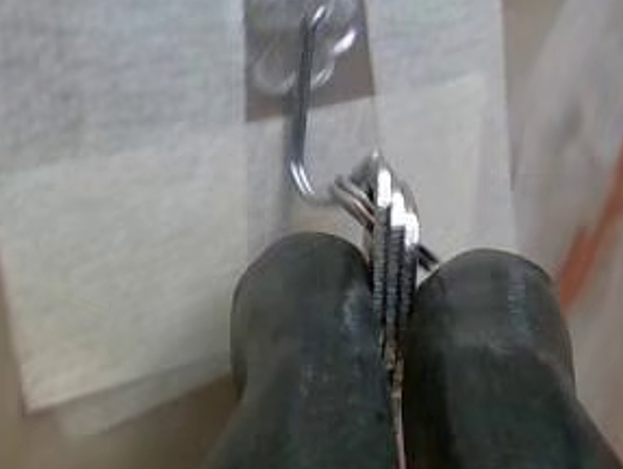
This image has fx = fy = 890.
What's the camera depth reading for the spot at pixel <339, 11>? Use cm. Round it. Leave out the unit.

12

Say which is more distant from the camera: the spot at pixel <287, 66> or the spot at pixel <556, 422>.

spot at pixel <287, 66>

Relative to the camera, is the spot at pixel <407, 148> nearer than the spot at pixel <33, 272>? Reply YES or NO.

NO

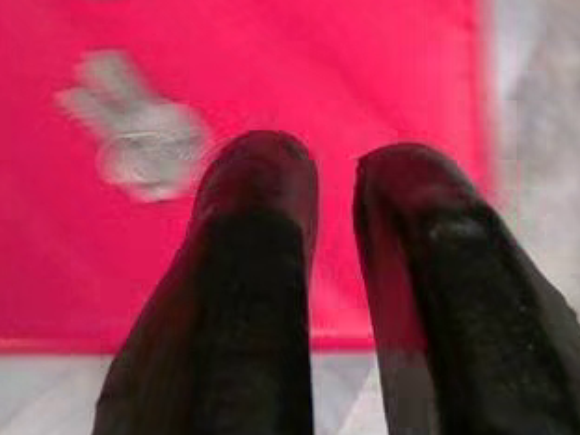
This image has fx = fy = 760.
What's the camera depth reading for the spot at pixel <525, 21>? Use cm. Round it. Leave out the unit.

70

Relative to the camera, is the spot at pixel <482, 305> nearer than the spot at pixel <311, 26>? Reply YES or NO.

YES

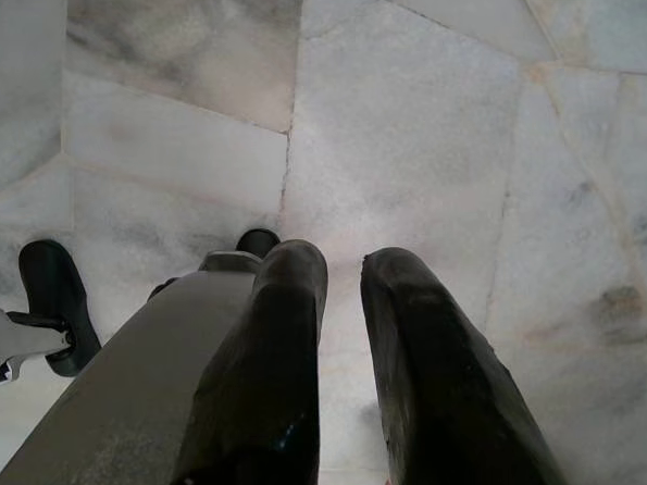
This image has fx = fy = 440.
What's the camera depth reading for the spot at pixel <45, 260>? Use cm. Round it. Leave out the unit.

59

